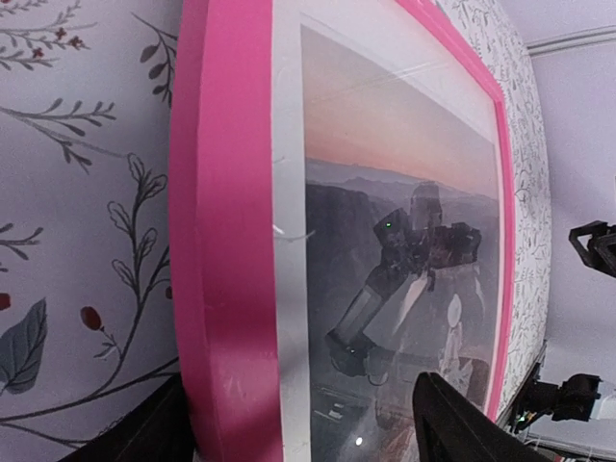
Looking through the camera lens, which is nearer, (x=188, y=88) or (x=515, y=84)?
(x=188, y=88)

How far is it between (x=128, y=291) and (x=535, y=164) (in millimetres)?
617

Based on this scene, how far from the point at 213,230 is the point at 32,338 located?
68 millimetres

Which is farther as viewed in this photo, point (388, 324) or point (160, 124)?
point (388, 324)

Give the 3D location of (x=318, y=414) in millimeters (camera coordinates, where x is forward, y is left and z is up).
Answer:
(129, -6, -83)

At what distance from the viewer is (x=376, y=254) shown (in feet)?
0.511

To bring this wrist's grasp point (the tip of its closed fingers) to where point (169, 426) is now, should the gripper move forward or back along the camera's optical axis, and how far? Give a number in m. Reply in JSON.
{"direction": "back", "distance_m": 0.022}

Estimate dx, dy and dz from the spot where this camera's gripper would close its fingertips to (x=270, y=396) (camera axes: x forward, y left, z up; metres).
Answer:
(-0.007, 0.010, 0.002)

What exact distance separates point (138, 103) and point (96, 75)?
0.018m

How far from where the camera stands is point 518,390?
446 millimetres

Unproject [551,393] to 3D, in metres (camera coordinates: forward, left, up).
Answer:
(0.437, -0.457, -0.310)

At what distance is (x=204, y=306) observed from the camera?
7.5 cm

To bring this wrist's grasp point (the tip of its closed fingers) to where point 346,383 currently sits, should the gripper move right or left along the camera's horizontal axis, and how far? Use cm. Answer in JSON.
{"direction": "right", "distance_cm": 1.9}

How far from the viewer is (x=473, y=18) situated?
0.311m

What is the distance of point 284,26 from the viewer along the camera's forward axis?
0.382 feet

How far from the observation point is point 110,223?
8.9 cm

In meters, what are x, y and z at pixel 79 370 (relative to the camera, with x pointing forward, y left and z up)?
(0.079, 0.071, -0.045)

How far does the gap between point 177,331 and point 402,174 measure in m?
0.137

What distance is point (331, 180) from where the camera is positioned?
0.135 m

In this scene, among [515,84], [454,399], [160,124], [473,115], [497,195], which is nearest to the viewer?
[454,399]

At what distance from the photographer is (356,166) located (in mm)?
145

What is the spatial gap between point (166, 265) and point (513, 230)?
330mm

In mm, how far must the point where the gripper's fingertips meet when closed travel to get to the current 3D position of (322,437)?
60

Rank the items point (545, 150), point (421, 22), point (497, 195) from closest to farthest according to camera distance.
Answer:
point (421, 22) < point (497, 195) < point (545, 150)

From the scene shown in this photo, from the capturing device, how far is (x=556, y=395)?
1.400ft

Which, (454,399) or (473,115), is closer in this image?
(454,399)

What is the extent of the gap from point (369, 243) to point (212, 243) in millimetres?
91
